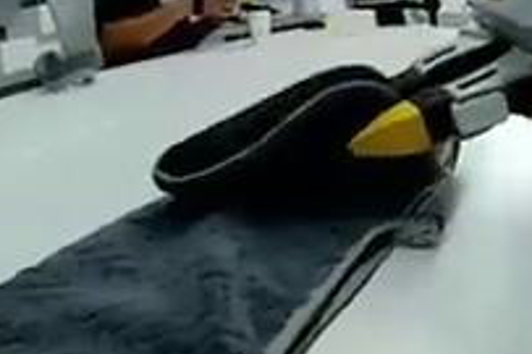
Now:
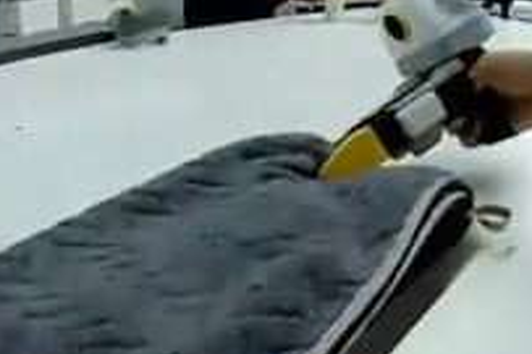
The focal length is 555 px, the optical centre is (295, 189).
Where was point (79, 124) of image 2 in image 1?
[9, 174]
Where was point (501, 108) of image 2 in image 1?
moved
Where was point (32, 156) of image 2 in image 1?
out of view
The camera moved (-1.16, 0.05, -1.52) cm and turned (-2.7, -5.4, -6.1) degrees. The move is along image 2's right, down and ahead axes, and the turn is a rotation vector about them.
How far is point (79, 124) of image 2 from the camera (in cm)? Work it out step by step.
In image 1: (9, 174)
Lens distortion: too large to triangulate
Depth ≈ 57.8 cm
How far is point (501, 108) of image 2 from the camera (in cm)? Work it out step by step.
In image 1: it moved, so can't triangulate
Depth ≈ 41.4 cm
